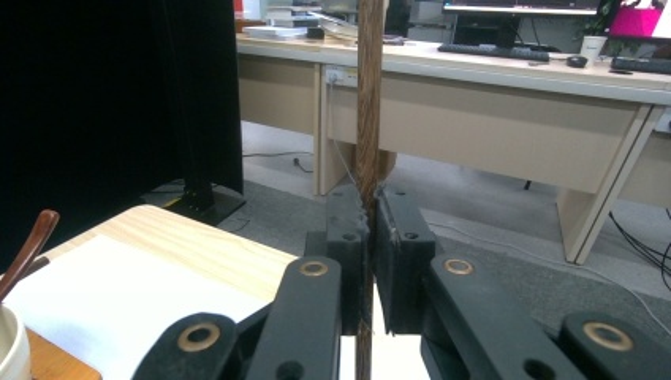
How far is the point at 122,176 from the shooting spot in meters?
1.401

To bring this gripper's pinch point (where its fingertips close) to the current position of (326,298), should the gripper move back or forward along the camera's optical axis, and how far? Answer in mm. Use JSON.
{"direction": "back", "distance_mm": 51}

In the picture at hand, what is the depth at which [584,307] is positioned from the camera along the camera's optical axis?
1.228 metres

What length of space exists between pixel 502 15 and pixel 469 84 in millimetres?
514

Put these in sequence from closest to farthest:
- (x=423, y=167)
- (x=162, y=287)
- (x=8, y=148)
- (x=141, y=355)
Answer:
1. (x=141, y=355)
2. (x=162, y=287)
3. (x=8, y=148)
4. (x=423, y=167)

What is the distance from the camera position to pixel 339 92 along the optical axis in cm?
154.2

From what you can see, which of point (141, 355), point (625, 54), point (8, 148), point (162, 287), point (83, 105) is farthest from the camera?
point (625, 54)

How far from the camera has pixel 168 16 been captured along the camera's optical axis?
119.2cm

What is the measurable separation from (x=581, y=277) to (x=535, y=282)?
201 mm

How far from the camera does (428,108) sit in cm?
140.3

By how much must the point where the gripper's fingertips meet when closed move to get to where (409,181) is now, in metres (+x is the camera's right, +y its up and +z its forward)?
(0.426, 0.062, 1.927)

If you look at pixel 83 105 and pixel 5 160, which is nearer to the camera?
pixel 5 160

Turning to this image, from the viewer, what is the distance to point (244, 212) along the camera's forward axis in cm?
167.4

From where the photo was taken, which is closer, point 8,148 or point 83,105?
point 8,148

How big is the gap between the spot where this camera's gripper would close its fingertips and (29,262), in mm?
293

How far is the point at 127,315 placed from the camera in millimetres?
329

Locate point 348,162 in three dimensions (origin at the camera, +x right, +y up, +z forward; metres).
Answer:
(0.078, 0.165, 2.010)

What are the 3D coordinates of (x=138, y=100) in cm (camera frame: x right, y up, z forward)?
(-78.0, 35.7, 135.3)

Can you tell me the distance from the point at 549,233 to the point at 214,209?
63.40 inches

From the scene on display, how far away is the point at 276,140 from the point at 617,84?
6.423 ft

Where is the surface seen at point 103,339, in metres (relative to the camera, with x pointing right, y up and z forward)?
(-0.208, -0.134, 0.306)

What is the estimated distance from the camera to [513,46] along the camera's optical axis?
1626 mm

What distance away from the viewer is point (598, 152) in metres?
1.232

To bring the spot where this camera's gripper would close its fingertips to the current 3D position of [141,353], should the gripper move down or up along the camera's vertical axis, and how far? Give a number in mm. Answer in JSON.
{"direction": "down", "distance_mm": 135}

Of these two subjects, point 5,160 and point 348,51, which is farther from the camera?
point 348,51

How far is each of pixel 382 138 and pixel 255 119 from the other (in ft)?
2.300

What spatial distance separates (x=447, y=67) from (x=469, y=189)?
913mm
